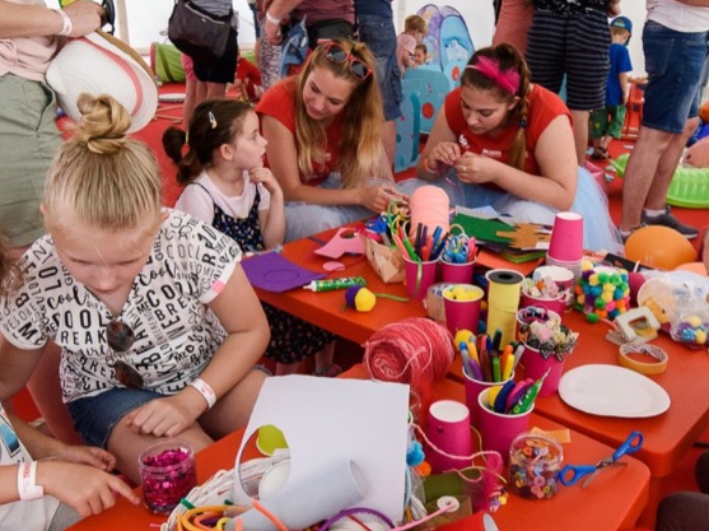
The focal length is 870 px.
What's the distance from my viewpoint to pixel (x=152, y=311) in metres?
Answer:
~1.77 meters
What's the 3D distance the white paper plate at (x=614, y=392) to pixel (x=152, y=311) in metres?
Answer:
~0.92 meters
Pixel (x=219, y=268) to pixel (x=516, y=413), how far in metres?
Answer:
~0.75 meters
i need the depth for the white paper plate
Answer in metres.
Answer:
~1.54 meters
